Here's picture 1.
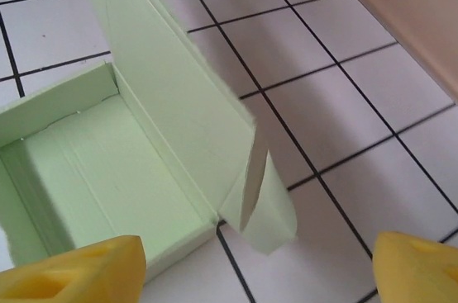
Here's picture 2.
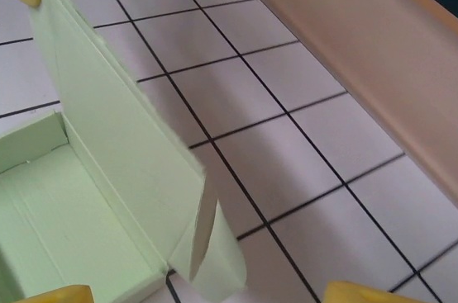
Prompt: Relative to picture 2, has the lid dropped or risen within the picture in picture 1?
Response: risen

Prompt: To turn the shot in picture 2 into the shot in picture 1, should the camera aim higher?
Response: no

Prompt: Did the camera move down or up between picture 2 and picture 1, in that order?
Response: down

